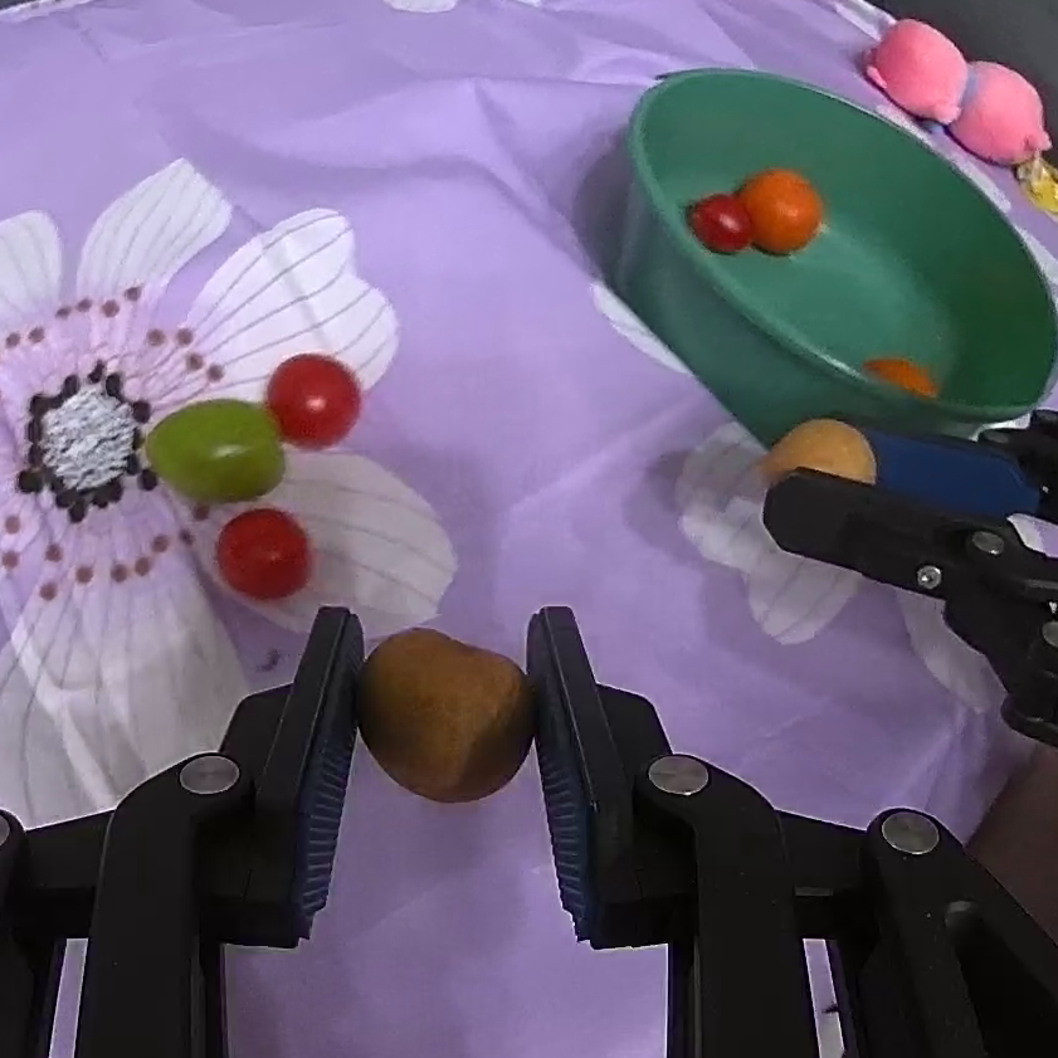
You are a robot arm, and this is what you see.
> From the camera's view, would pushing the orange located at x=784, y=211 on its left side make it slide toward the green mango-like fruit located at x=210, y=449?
No.
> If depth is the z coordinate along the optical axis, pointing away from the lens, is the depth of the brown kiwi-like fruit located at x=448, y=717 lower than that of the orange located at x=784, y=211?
Yes.
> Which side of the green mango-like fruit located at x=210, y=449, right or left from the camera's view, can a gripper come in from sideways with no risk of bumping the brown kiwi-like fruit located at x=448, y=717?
Left.
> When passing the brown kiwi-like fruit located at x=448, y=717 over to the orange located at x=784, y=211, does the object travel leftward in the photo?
No.
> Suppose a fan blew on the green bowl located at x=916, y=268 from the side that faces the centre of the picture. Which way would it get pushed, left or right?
Right.
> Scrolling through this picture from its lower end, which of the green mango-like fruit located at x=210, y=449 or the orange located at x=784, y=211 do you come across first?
The green mango-like fruit.
